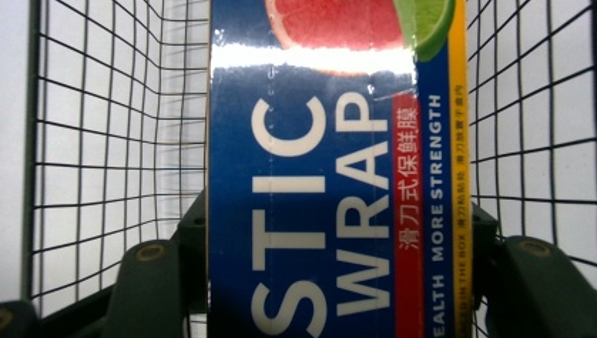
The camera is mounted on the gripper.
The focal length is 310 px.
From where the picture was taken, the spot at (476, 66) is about 14.0 centimeters away.
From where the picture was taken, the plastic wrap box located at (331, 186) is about 5.3 centimeters away.
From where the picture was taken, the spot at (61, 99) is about 17.6 centimeters away.
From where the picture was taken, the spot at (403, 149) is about 5.3 centimeters away.
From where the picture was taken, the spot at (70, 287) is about 17.2 centimeters away.
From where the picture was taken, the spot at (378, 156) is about 5.3 centimeters away.
